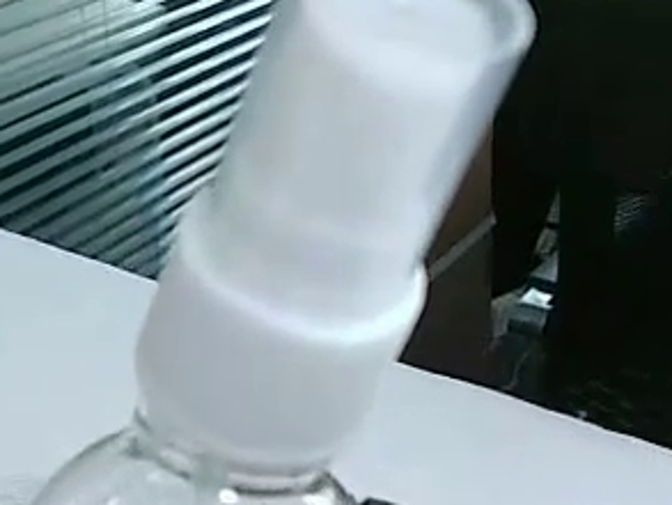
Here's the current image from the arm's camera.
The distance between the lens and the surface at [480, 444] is 49.9 centimeters.
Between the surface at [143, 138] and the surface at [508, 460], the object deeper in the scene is the surface at [143, 138].
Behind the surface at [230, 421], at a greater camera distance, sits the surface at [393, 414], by 41.0 centimeters.
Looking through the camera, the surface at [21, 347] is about 56.1 centimeters away.
